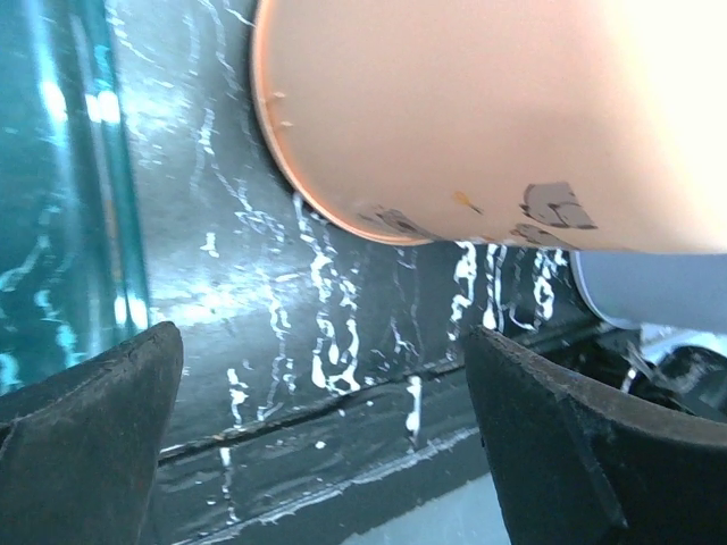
**How far is point x=17, y=274 from me, looking through this camera?
1) 763 mm
2) 258 mm
3) 444 mm
4) 150 mm**
2) 258 mm

**Find the depth of point x=205, y=86.
1) 146 mm
2) 299 mm**
2) 299 mm

**Measure point x=252, y=313 to point x=17, y=274, straight line.
1) 404 mm
2) 285 mm
3) 201 mm
4) 142 mm**
4) 142 mm

**between point x=365, y=196 and point x=225, y=450 which is further from camera
1) point x=365, y=196
2) point x=225, y=450**
2) point x=225, y=450

